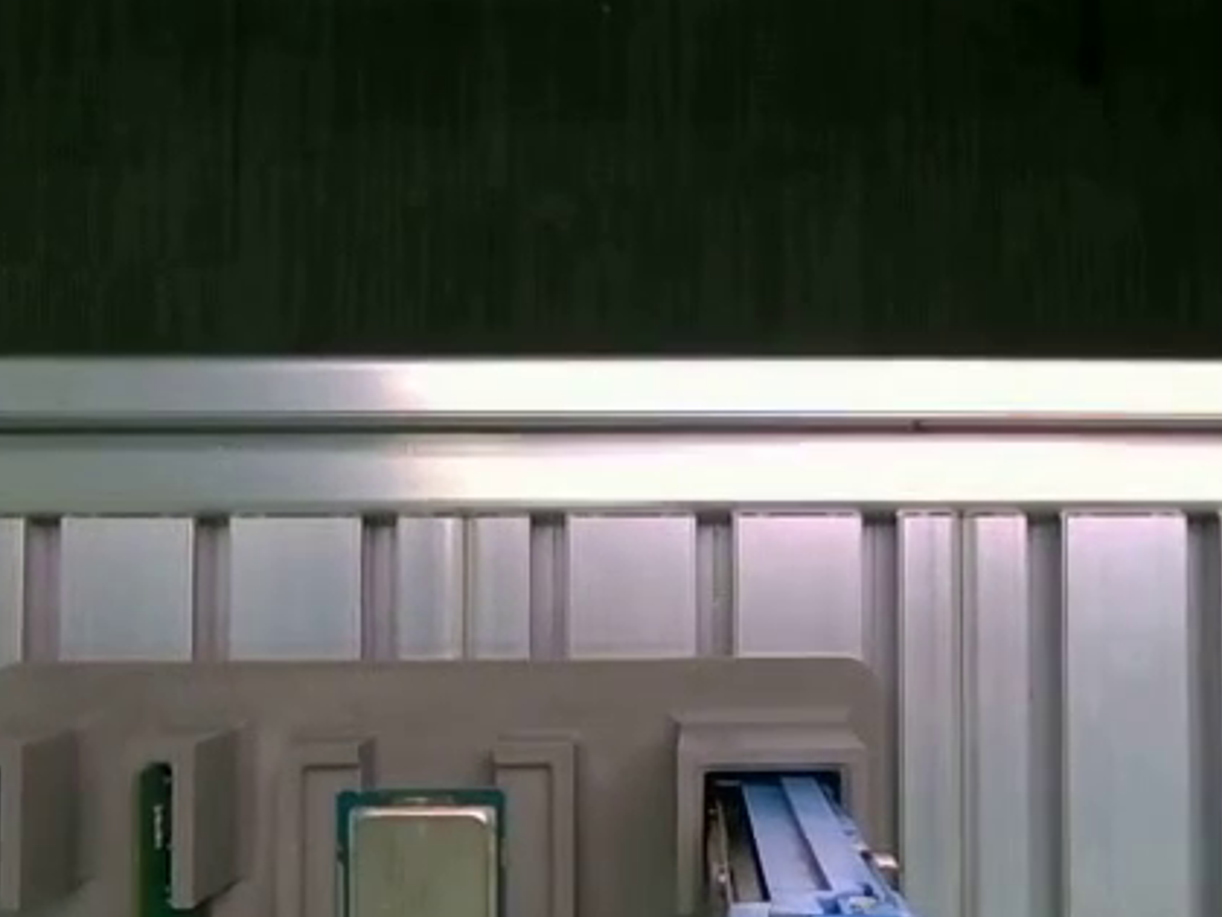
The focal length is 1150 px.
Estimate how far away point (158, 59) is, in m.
1.08
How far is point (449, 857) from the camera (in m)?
0.25
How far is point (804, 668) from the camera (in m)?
0.27
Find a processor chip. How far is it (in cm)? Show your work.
Position in the image: (420, 848)
Endpoints: (341, 874), (498, 874)
Span in the image = 498 - 341 = 157 px
Actual span ≈ 3.4 cm
Depth = focal length · actual span / span in the image = 1150 · 3.4 / 157 = 24.9 cm
